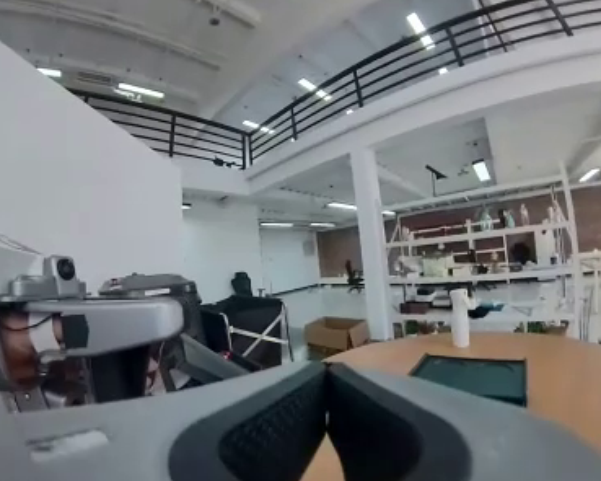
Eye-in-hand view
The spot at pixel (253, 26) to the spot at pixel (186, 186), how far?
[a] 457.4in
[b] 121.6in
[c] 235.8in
[b] 121.6in
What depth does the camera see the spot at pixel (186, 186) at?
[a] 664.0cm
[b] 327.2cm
[b] 327.2cm
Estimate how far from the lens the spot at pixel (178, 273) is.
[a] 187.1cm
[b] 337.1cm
[a] 187.1cm
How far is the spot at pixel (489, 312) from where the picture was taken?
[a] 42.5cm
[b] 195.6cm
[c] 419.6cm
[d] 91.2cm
[b] 195.6cm
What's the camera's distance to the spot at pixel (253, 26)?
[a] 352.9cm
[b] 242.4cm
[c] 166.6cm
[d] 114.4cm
[a] 352.9cm
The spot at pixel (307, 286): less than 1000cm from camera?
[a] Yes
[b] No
[a] Yes
